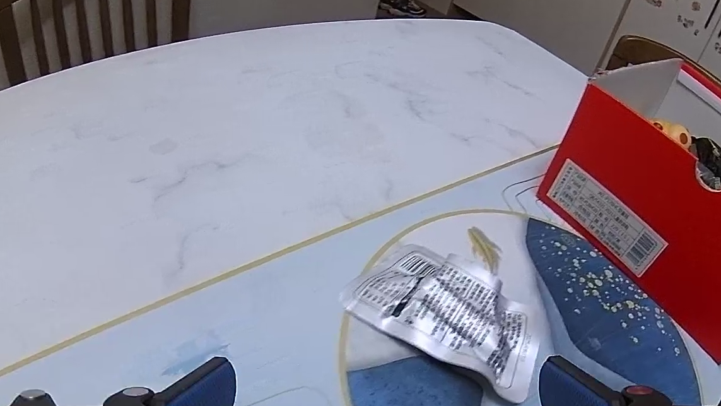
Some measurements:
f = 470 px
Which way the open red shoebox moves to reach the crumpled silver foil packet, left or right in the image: left.
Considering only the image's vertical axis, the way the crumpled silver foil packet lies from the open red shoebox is down.
